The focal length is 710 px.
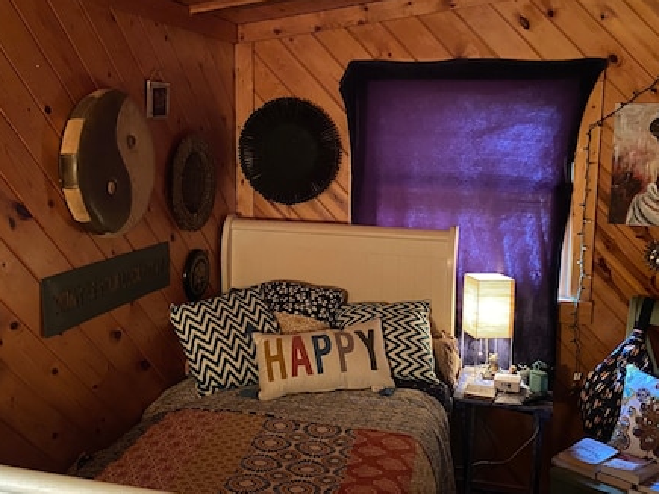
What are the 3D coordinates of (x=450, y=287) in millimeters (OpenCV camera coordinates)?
(530, 175, 3112)

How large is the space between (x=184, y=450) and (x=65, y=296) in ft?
1.99

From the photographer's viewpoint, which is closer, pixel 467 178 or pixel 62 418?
pixel 62 418

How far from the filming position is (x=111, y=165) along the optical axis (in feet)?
7.54

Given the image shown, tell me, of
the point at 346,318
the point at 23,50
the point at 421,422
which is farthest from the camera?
the point at 346,318

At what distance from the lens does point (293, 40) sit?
3.31 m

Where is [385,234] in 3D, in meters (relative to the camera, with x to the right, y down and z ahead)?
(0.25, -0.06, 3.20)

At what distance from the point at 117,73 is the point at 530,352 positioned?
6.79ft

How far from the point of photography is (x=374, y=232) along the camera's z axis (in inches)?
126

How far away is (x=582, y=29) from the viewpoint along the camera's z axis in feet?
9.74

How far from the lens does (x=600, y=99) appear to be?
2.99m

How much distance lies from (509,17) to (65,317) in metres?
2.16

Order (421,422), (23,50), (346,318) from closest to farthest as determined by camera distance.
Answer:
(23,50) < (421,422) < (346,318)

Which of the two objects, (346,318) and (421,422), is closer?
(421,422)

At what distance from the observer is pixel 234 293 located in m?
3.05

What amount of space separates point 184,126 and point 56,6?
87 centimetres

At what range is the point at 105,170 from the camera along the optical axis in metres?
2.26

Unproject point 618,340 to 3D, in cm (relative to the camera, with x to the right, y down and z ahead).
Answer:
(126, 40, 310)

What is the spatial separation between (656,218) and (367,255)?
4.06 ft

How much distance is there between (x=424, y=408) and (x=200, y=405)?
0.82 meters

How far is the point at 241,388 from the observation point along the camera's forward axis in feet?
9.02

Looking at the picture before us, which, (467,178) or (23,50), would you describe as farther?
(467,178)

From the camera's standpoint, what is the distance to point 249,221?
133 inches
